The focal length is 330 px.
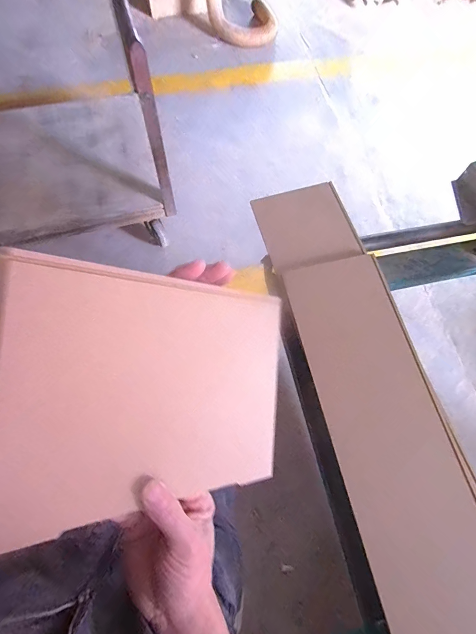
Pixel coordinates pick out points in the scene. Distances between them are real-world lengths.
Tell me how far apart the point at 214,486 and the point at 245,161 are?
1.98 metres

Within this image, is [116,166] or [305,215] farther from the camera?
[116,166]

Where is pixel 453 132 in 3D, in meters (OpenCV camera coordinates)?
(1.335, -1.140, 2.046)

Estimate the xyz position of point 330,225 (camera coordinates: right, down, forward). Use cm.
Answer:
(20.8, -20.7, 74.8)

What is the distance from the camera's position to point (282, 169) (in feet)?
6.34

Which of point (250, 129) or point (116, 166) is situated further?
point (250, 129)

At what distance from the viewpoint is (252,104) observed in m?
2.17

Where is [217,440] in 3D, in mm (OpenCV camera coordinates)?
(-21, 126, 336)

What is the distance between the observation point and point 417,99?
2191 millimetres

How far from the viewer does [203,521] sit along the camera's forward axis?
0.30m

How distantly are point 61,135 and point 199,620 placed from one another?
200.9 cm

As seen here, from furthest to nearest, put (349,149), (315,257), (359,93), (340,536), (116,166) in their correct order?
(359,93), (349,149), (116,166), (315,257), (340,536)

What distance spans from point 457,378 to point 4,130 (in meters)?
2.44

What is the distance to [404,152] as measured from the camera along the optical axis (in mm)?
1952

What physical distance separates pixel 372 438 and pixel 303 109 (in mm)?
2083

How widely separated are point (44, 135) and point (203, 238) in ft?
3.08

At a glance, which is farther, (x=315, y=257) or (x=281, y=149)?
(x=281, y=149)

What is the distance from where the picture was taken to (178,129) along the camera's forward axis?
2.04m

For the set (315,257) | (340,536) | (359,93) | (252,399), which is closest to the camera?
(252,399)

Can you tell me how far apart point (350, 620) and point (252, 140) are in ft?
7.25

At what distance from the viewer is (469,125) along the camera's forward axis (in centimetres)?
211.3

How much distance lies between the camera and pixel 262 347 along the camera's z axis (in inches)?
14.54

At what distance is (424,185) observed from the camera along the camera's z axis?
1.86 metres
